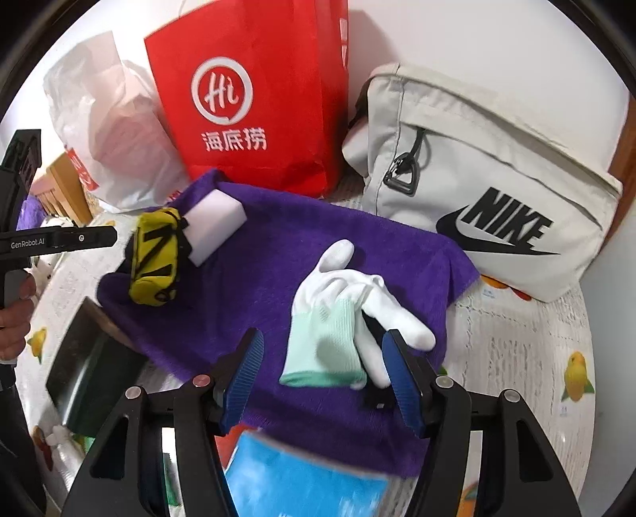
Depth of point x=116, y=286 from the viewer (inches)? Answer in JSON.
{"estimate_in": 8}

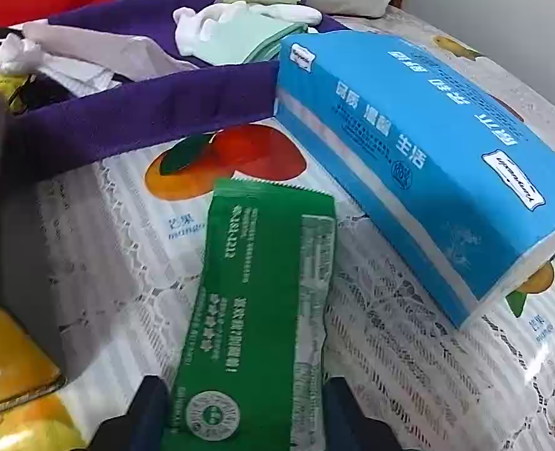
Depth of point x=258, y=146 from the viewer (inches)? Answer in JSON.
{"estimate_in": 8}

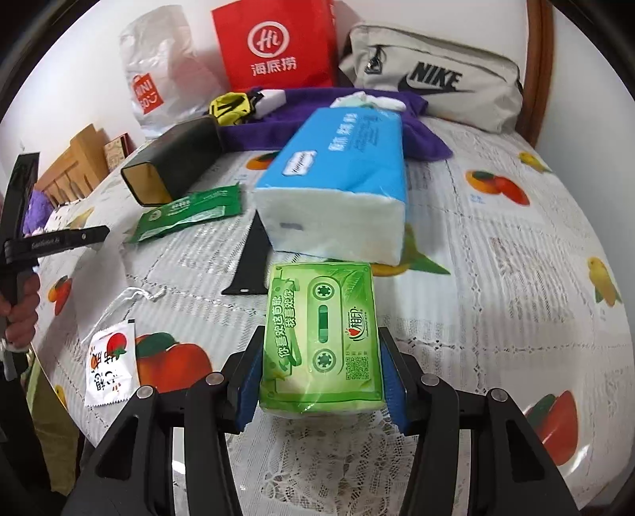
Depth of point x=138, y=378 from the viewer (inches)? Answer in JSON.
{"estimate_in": 5}

